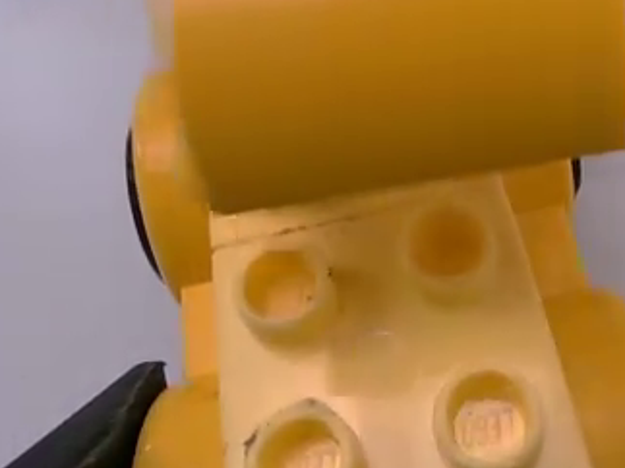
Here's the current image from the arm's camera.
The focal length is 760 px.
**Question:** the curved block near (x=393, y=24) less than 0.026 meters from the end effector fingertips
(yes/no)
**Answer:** No.

